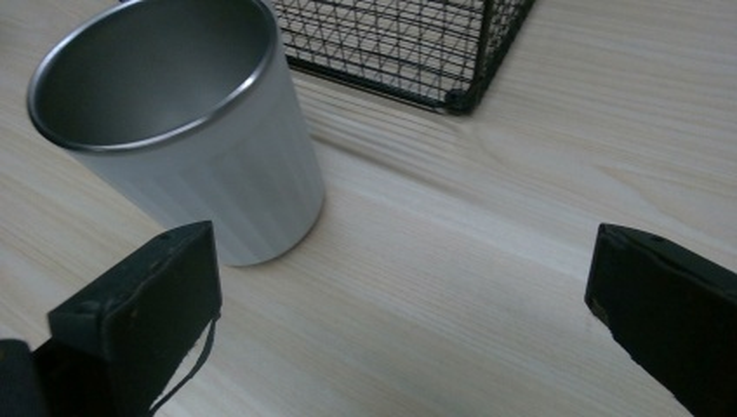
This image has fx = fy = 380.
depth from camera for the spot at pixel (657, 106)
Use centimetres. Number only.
22.1

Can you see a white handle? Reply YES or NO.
NO

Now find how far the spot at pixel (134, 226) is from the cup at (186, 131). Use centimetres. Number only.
13.5

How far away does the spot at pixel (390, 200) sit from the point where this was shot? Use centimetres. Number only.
20.7

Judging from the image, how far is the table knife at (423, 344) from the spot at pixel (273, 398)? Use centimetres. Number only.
not visible

